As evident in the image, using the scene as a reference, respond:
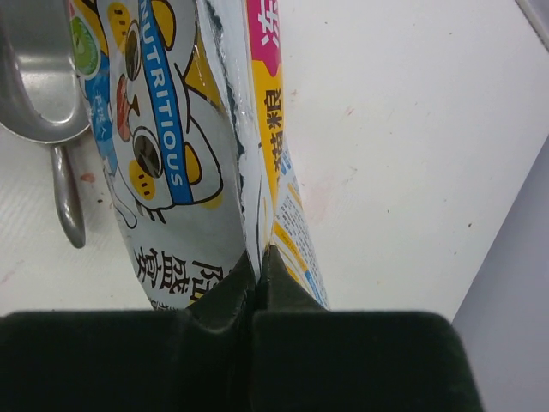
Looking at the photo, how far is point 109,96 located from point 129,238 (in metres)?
0.088

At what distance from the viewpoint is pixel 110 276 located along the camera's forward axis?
0.360 metres

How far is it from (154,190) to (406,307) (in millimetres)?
496

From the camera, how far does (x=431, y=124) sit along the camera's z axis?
0.505 metres

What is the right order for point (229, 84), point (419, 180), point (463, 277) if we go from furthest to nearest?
point (463, 277) → point (419, 180) → point (229, 84)

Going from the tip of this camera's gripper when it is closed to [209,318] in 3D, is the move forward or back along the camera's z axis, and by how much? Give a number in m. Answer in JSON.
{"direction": "back", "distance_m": 0.076}

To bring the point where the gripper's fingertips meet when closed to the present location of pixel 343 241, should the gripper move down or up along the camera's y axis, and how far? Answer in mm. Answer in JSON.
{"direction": "down", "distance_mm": 28}

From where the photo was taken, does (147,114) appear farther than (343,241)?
No

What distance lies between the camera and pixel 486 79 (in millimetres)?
536

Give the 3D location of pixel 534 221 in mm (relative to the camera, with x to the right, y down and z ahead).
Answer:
(470, 24, 606)

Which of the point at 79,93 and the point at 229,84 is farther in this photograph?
the point at 79,93

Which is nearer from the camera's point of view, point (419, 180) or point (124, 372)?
point (124, 372)

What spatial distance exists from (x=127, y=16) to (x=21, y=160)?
0.757 feet

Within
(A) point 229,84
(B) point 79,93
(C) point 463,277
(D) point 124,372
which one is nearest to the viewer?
(D) point 124,372

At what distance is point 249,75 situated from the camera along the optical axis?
4.76 inches

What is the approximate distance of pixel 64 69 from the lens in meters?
0.305

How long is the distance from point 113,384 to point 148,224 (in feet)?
0.583

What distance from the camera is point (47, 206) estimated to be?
12.80 inches

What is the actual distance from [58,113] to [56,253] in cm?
13.7

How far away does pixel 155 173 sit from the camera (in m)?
0.174

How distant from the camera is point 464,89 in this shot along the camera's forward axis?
0.520 m

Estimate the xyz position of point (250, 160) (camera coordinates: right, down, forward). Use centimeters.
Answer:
(-0.9, -1.6, 11.6)

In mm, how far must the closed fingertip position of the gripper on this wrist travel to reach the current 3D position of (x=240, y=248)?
12

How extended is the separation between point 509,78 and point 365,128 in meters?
0.308

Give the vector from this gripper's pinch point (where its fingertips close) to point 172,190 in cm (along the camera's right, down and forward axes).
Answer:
(-4.6, -2.8, 2.1)

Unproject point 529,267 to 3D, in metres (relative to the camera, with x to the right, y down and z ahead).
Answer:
(0.443, 0.104, 0.583)

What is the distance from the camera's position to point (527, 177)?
2.051 feet
